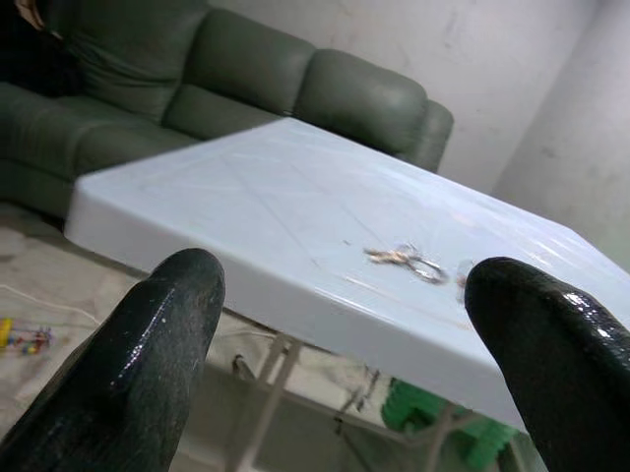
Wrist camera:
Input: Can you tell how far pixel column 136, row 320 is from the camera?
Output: Approx. 2.6 inches.
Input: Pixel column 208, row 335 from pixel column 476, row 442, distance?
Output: Approx. 51.2 inches.
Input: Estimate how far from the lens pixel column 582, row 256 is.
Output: Approx. 29.2 inches.
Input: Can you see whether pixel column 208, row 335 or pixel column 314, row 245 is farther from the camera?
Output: Pixel column 314, row 245.
